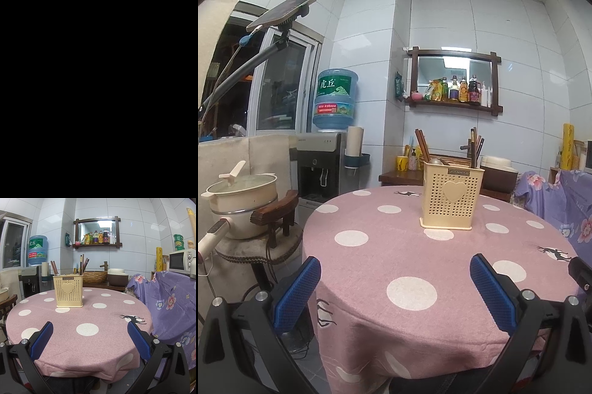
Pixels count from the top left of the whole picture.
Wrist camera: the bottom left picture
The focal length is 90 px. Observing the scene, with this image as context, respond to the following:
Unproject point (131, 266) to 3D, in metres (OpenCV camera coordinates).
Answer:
(0.520, -0.451, 1.320)

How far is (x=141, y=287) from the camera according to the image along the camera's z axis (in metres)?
0.88

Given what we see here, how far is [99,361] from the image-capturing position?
0.548ft

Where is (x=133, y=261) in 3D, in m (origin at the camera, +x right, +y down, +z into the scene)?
(0.561, -0.526, 1.289)

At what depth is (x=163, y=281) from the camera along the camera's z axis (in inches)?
34.93

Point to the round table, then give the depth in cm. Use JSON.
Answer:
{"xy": [105, 318], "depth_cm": 35.2}

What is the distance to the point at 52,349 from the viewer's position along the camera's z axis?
0.605 feet

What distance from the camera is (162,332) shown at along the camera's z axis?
609 millimetres

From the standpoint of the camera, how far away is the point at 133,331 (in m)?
0.09

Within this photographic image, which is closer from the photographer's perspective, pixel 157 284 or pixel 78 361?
pixel 78 361

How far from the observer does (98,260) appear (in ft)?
4.49

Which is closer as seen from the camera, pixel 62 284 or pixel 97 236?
pixel 62 284

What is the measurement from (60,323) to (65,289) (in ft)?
0.55

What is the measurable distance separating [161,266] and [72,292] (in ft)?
4.09

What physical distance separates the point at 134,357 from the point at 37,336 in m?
0.26

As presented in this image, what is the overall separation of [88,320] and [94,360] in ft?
0.57

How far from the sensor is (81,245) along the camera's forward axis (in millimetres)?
1268

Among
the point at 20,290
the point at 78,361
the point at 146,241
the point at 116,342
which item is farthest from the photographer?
the point at 146,241
